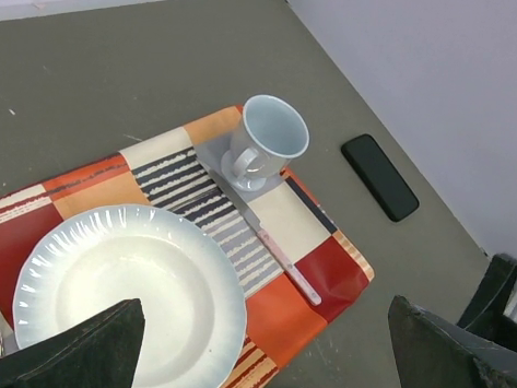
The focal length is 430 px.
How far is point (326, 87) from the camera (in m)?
0.726
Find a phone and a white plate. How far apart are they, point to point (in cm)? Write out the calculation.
Phone: at (363, 154), depth ≈ 68.2 cm
White plate: at (110, 254), depth ≈ 41.6 cm
Difference across the image ≈ 34.8 cm
Depth difference = 68.2 - 41.6 = 26.6 cm
Distance = √(difference across the image² + depth difference²) = √(34.8² + 26.6²) = 43.8 cm
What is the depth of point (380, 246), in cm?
63.1
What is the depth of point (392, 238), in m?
0.650
